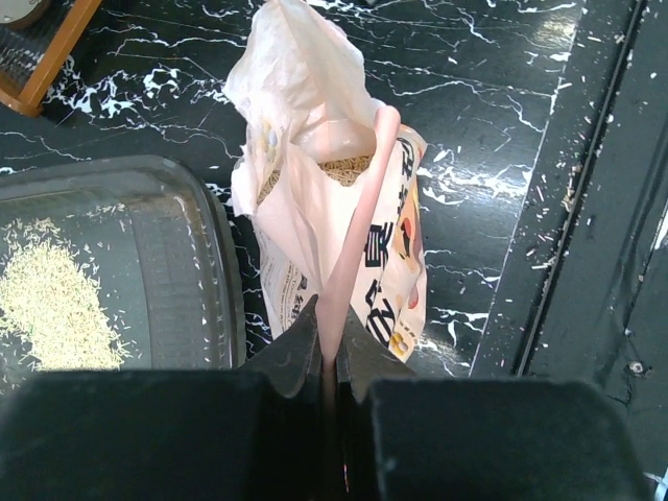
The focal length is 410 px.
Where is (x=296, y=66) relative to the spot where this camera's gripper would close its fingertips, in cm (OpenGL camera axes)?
(-1.4, 9.8, -2.0)

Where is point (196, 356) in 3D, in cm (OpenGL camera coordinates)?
(-11.2, -8.2, -32.6)

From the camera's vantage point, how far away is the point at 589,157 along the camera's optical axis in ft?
1.11

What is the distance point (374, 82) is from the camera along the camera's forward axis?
37.0cm

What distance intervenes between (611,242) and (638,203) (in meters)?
0.04

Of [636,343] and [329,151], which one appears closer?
[329,151]

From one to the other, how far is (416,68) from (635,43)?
171 millimetres

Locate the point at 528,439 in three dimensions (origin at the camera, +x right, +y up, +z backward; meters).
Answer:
(0.015, -0.014, -0.031)

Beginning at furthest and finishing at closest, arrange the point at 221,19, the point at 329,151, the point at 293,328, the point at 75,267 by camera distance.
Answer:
the point at 75,267, the point at 221,19, the point at 329,151, the point at 293,328

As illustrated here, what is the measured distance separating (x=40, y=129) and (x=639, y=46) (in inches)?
23.37

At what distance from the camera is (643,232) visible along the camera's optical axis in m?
0.33

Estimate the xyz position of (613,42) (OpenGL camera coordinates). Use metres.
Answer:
(0.229, 0.175, -0.332)

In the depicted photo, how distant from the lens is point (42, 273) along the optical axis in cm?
44.0

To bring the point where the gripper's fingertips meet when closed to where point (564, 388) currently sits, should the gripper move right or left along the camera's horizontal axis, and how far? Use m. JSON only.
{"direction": "right", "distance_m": 0.021}

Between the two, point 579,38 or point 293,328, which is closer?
point 293,328

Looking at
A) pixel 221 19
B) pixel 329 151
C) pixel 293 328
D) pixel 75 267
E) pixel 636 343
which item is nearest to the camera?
pixel 293 328

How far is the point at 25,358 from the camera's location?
0.46 meters

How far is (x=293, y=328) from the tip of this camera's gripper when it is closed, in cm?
3.9

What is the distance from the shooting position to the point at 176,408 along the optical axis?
0.04 meters

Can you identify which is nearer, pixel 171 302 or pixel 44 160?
pixel 171 302

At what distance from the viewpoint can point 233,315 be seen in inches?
13.21

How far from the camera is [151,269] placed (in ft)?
1.11

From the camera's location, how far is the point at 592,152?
1.105ft

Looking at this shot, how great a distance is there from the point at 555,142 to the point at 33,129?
0.55 meters

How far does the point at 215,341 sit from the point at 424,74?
11.47 inches

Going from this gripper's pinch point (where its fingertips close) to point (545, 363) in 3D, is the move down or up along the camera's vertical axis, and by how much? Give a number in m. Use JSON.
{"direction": "down", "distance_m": 0.074}

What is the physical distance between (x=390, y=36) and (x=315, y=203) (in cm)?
29.0
